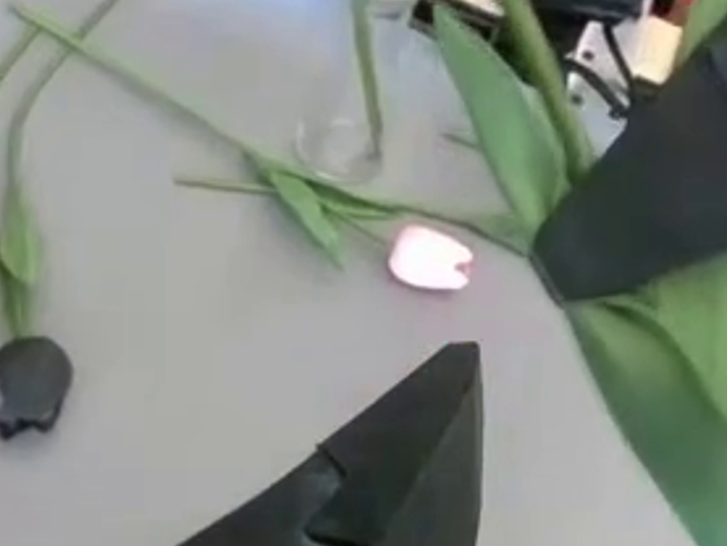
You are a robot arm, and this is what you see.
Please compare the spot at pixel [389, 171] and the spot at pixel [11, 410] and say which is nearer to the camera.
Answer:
spot at pixel [11, 410]
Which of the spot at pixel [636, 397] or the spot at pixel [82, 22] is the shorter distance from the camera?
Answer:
spot at pixel [636, 397]
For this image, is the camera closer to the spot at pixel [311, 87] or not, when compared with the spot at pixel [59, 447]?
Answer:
no
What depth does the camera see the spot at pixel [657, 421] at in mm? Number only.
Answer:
121
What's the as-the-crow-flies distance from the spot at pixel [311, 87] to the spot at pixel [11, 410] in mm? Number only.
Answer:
272
